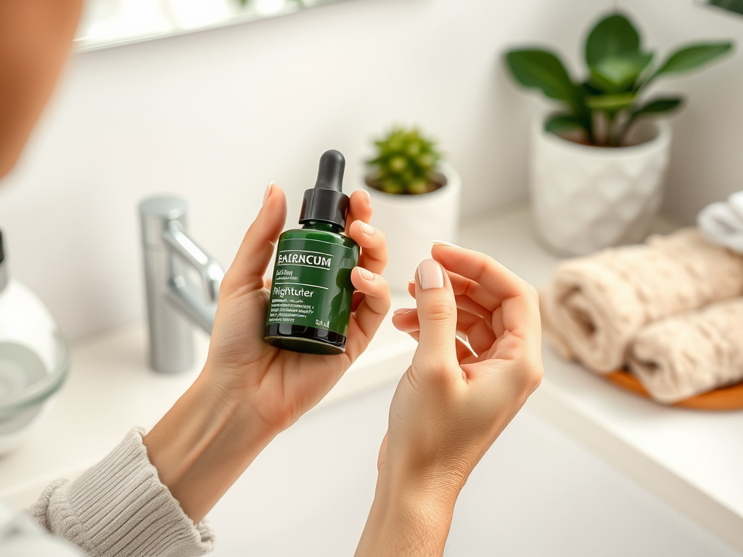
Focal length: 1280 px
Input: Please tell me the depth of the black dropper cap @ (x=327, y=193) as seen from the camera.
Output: 23.8in
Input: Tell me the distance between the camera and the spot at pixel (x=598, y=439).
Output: 30.3in
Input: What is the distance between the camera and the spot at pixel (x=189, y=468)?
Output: 24.6in
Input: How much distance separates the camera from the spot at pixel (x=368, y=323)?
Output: 25.4in
